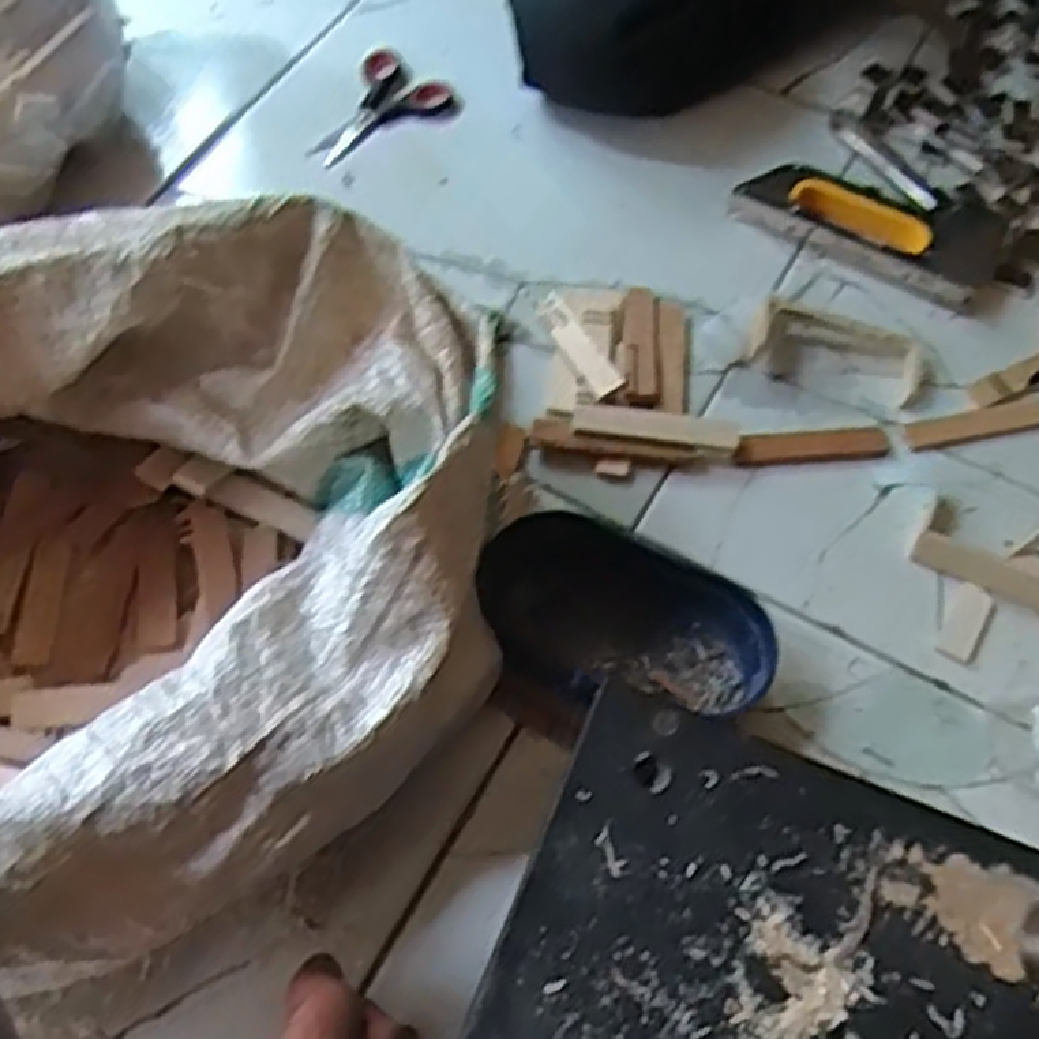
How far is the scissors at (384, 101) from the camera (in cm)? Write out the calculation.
Opposite edges: (308, 153), (455, 90)
Actual size across the line of sight: about 11.6 cm
Size in pixels = sqrt((455 - 308)^2 + (153 - 90)^2) = 160 px
Focal length: about 1080 px
Distance from the camera = focal length * actual size / size in pixels = 1080 * 11.6 / 160 = 78.3 cm
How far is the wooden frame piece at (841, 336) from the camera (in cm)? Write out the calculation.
Opposite edges: (751, 328), (926, 380)
Actual size across the line of sight: about 11.4 cm
Size in pixels = sqrt((926 - 751)^2 + (380 - 328)^2) = 183 px
Distance from the camera = focal length * actual size / size in pixels = 1080 * 11.4 / 183 = 67.3 cm
